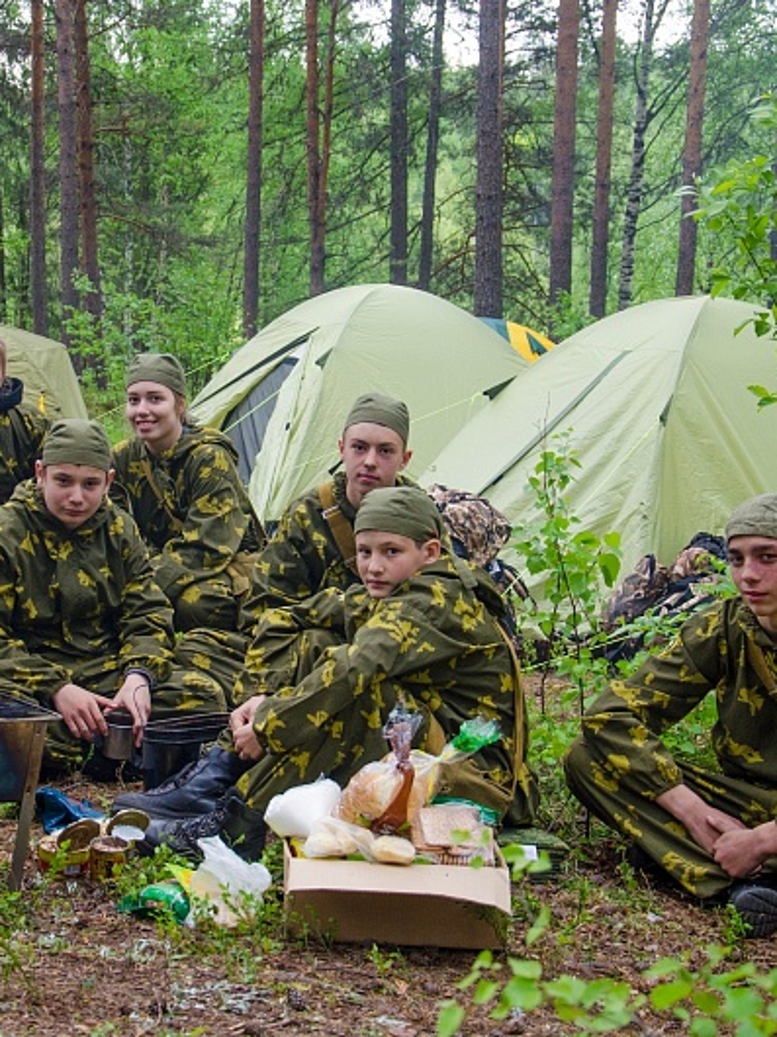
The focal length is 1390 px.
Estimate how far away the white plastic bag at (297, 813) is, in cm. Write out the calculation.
Edges: (271, 831), (336, 782)
Physical span ≈ 23.4 cm
Apparent span = √((336 - 271)² + (831 - 782)²) = 81 px
Distance = focal length × physical span / apparent span = 1390 × 23.4 / 81 = 401.6 cm
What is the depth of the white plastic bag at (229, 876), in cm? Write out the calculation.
Edges: (218, 835), (218, 926)
Physical span ≈ 26.4 cm
Apparent span = 926 - 835 = 91 px
Distance = focal length × physical span / apparent span = 1390 × 26.4 / 91 = 403.3 cm
